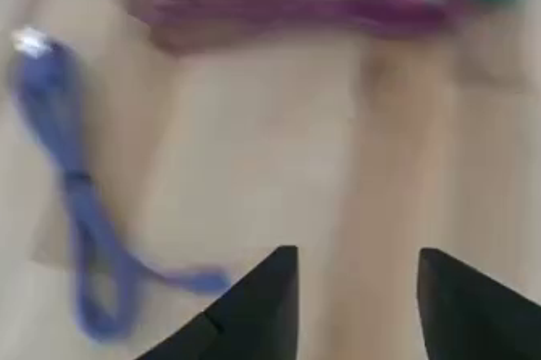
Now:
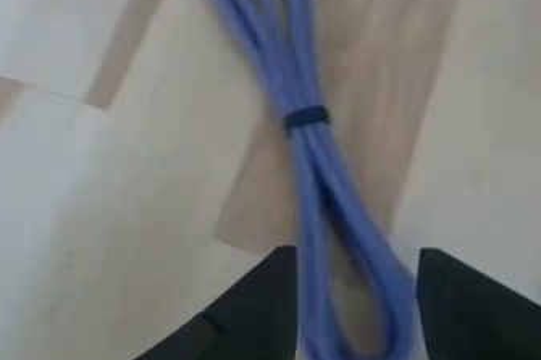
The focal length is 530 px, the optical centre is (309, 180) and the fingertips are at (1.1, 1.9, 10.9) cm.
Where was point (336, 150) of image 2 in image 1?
[96, 197]
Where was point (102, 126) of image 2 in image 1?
out of view
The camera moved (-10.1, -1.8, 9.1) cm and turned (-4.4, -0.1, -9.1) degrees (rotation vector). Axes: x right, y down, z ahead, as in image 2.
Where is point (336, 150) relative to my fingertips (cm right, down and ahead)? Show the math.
Match in image 1: (96, 197)
Lens distortion: small
With the camera's turn undone = (96, 197) rotated by (4.4, 0.1, 9.1) degrees = (100, 123)
Disparity in x = 100 - 336 = -236 px
Pixels from centre = 100 - 309 = -209 px
Depth = (focal length * move right - pixels from centre * move ahead) / disparity = (530 * (-10.1) - (-209) * 9.1) / (-236) = (-5353 - (-1901.9)) / (-236) = -3451.1 / (-236) = 14.6 cm
Right of the camera = (x - centre x) * depth / focal length = (336 - 309) * 14.6 / 530 = 0.7 cm
Down from the camera = (y - centre y) * depth / focal length = (150 - 180) * 14.6 / 530 = -0.8 cm
Offset = (right, down, depth) - fingertips = (0.7, -0.8, 14.6) - (1.1, 1.9, 10.9) = (-0.4, -2.7, 3.7) cm
Between the fingers? no
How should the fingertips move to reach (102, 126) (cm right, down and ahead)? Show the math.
Match in image 1: out of view, so can't triangulate
Depth ≈ 15.9 cm
Right of the camera = (x - centre x) * depth / focal length = (102 - 309) * 15.9 / 530 = -6.2 cm
Down from the camera = (y - centre y) * depth / focal length = (126 - 180) * 15.9 / 530 = -1.6 cm
Offset = (right, down, depth) - fingertips = (-6.2, -1.6, 15.9) - (1.1, 1.9, 10.9) = (-7.3, -3.5, 5.0) cm
Between the fingers? no
